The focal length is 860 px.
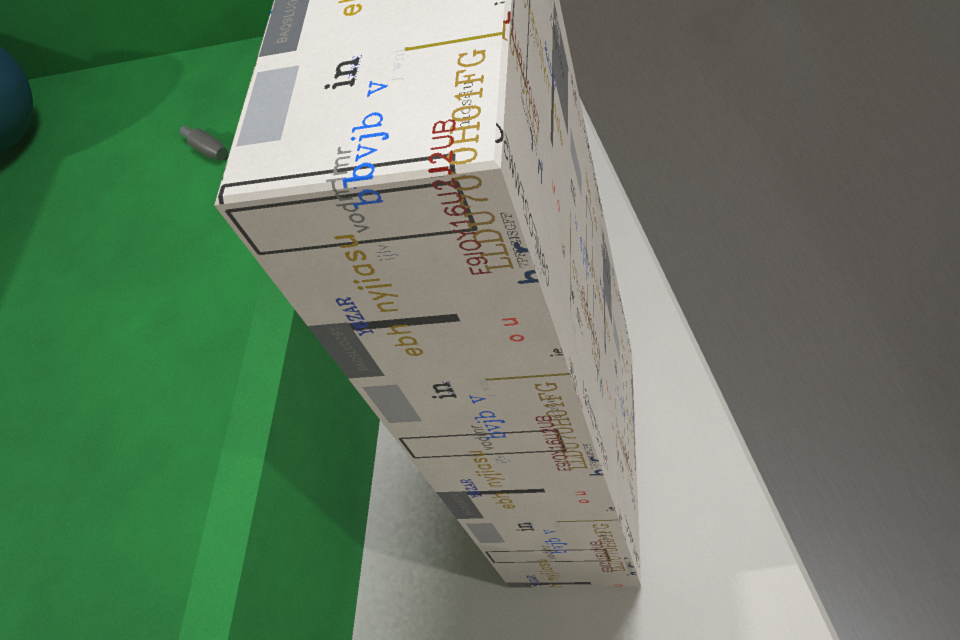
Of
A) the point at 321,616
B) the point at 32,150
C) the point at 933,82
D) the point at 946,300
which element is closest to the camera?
the point at 321,616

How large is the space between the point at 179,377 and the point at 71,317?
0.073m

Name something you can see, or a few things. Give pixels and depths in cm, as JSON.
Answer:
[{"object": "plug", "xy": [204, 143], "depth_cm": 41.1}]

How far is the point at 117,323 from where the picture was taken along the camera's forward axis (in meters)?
0.374

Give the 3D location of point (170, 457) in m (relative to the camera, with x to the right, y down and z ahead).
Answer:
(-0.118, 0.052, 0.328)

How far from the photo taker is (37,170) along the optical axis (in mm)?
448

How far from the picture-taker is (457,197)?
115 mm

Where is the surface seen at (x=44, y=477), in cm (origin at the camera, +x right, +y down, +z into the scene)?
(-17.1, 6.2, 33.8)

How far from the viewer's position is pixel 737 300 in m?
1.345

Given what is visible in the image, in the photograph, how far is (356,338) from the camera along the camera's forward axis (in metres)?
0.148

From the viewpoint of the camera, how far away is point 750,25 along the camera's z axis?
166.2 cm

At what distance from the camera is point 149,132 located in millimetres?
442

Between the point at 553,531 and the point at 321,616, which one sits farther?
the point at 321,616

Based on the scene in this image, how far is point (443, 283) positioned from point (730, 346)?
4.052ft

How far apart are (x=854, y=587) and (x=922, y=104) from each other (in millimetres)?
842

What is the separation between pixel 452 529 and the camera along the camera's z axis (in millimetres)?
288

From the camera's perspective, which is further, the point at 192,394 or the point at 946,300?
the point at 946,300

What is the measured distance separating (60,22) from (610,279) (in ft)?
1.210
